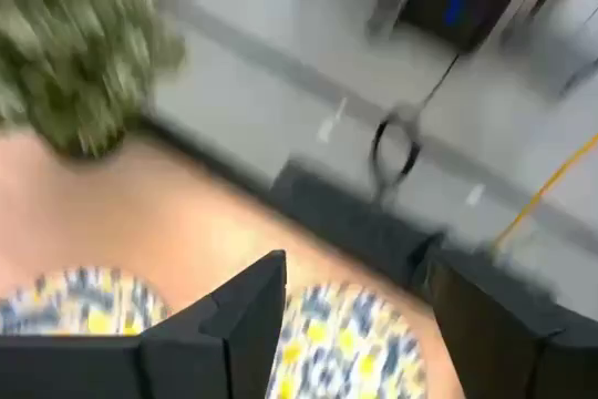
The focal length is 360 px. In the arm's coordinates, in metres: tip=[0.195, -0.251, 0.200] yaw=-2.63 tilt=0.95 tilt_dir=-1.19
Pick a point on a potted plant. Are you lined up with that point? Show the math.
Potted plant: at (68, 59)
Where the gripper would land if it went straight down: (286, 368)
Gap right in the image ≈ -0.151 m
Gap up in the image ≈ 0.139 m
Image right, in the arm's axes = (cos(yaw), sin(yaw)) = (cos(-2.63), sin(-2.63)) = (-0.872, -0.490)
Image up, in the arm's axes = (-sin(yaw), cos(yaw)) = (0.490, -0.872)
Move = gap right * image right + gap up * image up = -0.151 * (-0.872, -0.490) + 0.139 * (0.490, -0.872) = (0.200, -0.047) m
Goal = tip + move = (0.195, -0.251) + (0.200, -0.047) = (0.395, -0.298) m
Length of the move = sqrt(0.200^2 + (-0.047)^2) = 0.205 m
Lined up (within 0.02 m)? 0.205 >= 0.02, so no
